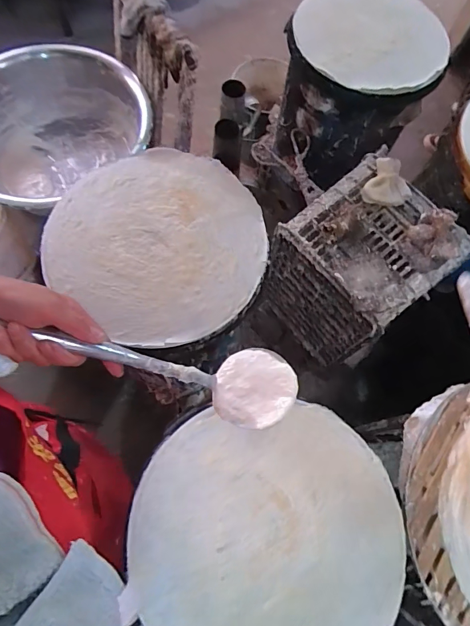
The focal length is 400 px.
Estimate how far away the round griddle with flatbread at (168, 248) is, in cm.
69.8
